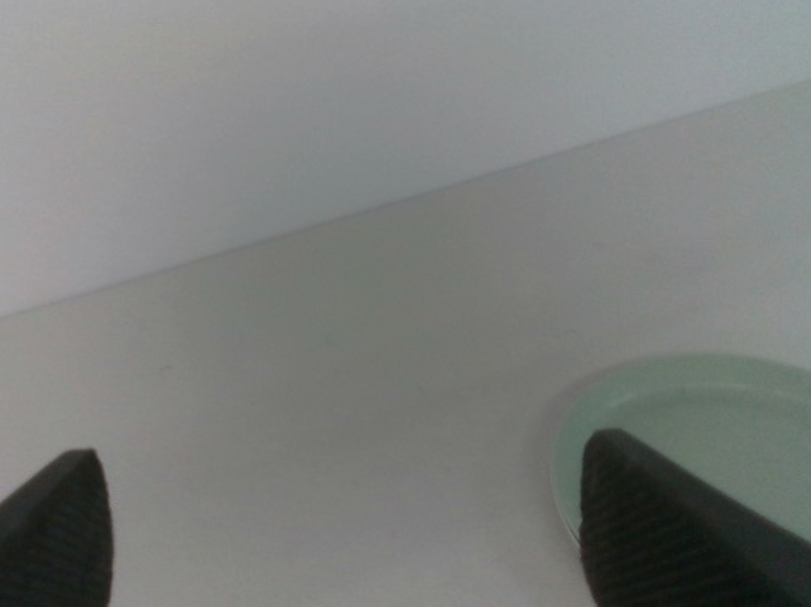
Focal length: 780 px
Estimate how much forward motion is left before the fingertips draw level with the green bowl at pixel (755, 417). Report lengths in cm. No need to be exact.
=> About 29 centimetres
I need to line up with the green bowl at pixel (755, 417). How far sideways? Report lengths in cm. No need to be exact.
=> 24 centimetres to the right
